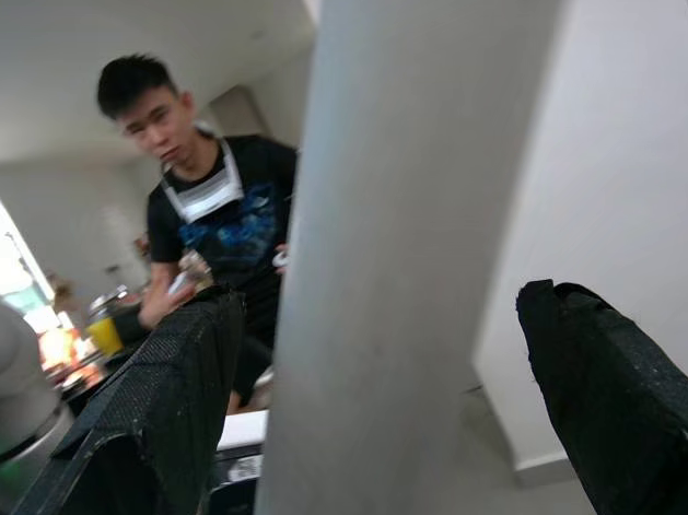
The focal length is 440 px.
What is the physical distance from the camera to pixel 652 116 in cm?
80.1

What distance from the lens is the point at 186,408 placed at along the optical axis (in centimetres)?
7.2

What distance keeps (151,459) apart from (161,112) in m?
1.00

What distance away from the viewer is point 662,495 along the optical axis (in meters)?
0.06

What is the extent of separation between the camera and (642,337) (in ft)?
0.25

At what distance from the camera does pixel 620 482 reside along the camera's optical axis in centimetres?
6.9

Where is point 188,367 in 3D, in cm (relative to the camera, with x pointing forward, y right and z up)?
(7.3, -2.5, -1.8)

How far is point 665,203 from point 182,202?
104.1cm

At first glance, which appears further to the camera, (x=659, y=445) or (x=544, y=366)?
(x=544, y=366)

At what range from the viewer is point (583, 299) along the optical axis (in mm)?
84

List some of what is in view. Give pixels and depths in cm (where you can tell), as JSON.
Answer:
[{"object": "leg", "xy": [399, 269]}, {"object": "person", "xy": [212, 226], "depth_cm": 112.1}]

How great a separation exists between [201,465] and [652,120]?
973 mm

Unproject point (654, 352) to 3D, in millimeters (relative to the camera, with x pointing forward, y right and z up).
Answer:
(71, 50, -15)

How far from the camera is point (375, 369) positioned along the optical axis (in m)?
0.08

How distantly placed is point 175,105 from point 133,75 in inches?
3.71

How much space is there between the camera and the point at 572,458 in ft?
0.28

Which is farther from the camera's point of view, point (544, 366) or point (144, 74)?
point (144, 74)

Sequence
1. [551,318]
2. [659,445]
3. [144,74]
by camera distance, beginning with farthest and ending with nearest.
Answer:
[144,74]
[551,318]
[659,445]
